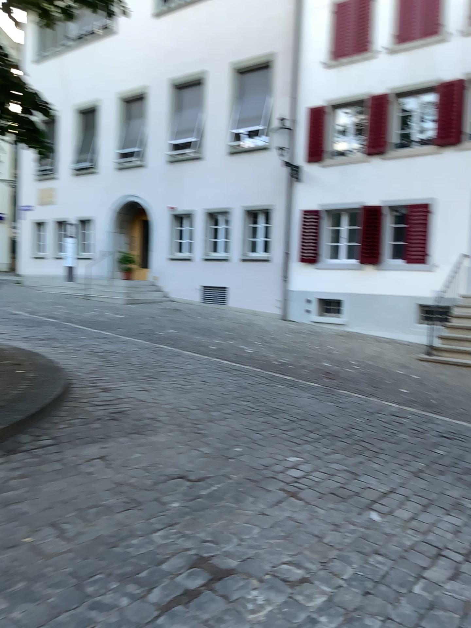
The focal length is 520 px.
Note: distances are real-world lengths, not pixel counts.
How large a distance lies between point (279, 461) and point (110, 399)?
1.82 meters

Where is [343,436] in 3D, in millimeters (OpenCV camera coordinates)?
(1002, 1192, 4824)

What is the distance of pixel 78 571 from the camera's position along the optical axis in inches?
87.8

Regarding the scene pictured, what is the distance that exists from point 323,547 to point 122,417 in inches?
90.8

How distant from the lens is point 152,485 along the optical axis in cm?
320

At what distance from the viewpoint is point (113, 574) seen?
7.36 ft

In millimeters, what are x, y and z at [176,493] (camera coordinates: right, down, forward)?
(-348, 1116, 3146)

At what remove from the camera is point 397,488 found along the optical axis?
367cm

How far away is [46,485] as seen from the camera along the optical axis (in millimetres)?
3016

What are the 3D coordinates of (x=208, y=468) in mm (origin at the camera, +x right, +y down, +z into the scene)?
(-179, 1111, 3607)

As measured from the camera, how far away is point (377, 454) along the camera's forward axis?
4.43 metres

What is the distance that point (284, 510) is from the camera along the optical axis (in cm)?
309

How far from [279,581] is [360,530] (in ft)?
2.58

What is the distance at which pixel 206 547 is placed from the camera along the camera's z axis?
2.56 metres

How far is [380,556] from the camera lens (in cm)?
265
